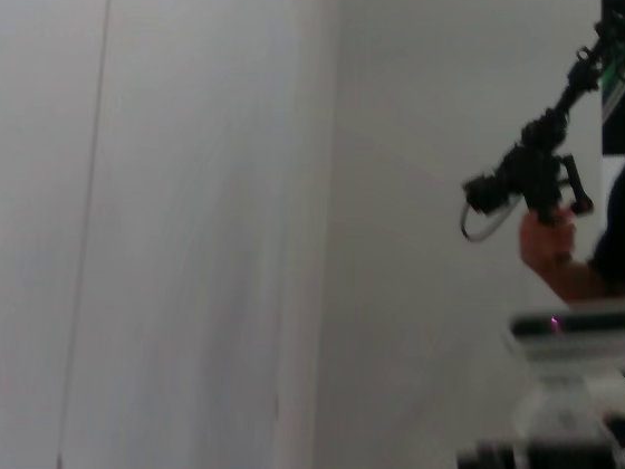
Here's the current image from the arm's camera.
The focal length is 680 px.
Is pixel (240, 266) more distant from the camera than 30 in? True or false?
true
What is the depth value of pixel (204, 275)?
around 95.5 cm
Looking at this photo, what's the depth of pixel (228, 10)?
around 100.5 cm
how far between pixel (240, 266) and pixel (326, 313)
around 64.2 cm
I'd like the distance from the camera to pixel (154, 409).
around 82.4 cm
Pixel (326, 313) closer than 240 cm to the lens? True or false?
true
